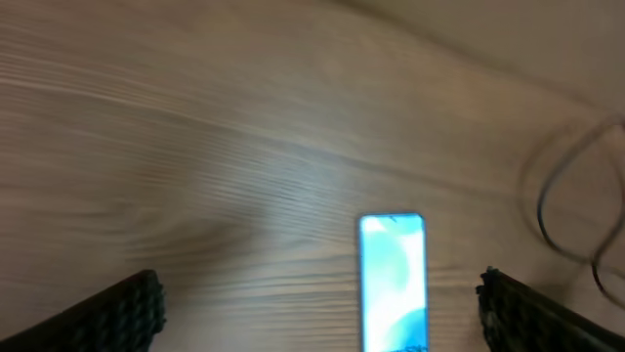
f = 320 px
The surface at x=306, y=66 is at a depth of 33.3 centimetres.
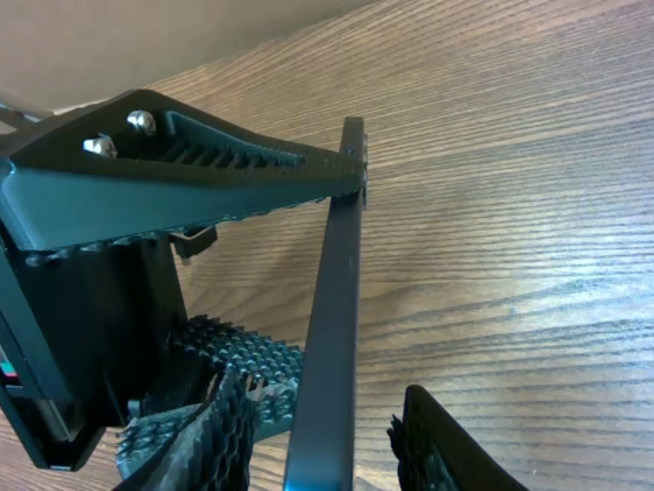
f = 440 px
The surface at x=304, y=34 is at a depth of 42.7 centimetres.
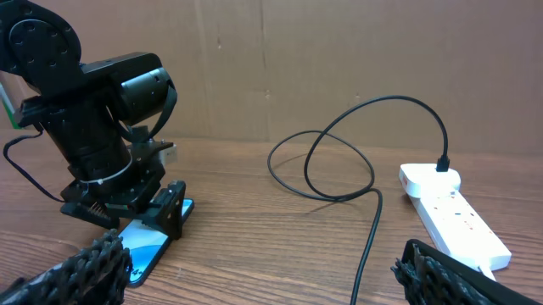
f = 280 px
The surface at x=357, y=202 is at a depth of 41.7 centimetres.
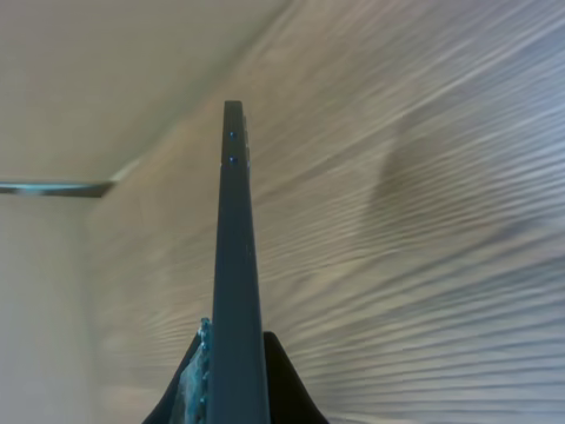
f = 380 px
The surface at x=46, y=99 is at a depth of 45.3 centimetres.
